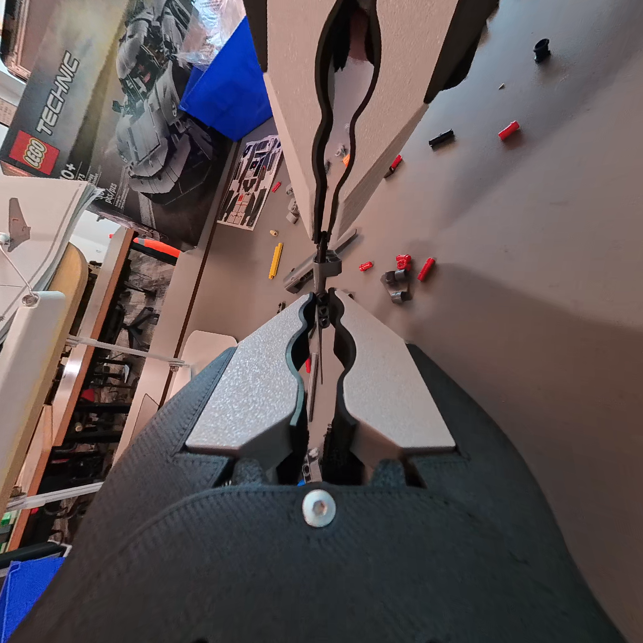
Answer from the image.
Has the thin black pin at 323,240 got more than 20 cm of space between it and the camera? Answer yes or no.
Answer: no
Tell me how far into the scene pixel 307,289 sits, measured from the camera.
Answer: 26.2 cm
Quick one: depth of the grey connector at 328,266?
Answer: 14.1 cm
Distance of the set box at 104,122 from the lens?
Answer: 41.2 cm
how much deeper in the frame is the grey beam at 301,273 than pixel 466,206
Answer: 7.9 cm
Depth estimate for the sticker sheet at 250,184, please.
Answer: 42.4 cm
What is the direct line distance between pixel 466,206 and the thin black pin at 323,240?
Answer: 10.5 cm
